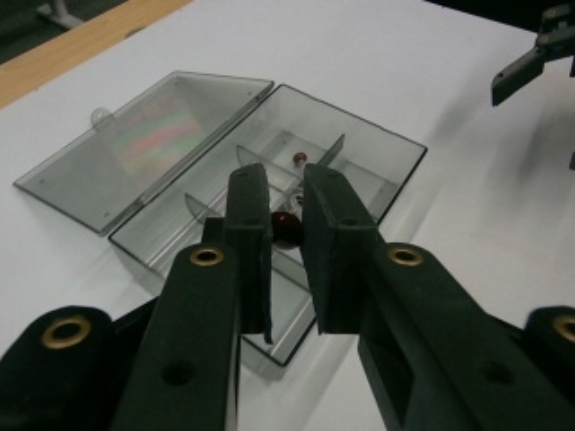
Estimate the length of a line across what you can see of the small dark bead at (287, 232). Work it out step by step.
Real size ≈ 1.0 cm
Endpoints: (287, 212), (287, 248)
Size in pixels = 248 − 212 = 36 px
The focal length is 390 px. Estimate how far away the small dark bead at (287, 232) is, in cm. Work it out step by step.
Distance = focal length × real size ÷ size in pixels = 390 × 1.0 ÷ 36 = 10.8 cm
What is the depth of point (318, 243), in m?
0.092
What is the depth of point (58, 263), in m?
0.267
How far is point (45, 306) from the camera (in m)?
0.248
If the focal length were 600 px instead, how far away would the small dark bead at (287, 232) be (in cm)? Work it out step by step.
Distance = focal length × real size ÷ size in pixels = 600 × 1.0 ÷ 36 = 16.7 cm
